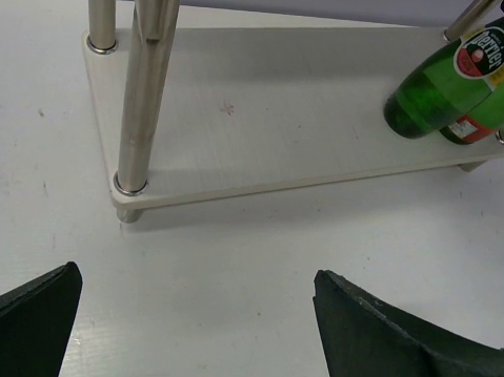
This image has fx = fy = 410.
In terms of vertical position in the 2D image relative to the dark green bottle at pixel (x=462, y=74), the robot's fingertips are further down.
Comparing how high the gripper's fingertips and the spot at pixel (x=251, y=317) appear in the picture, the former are higher.
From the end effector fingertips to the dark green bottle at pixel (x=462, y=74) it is 36.8cm.
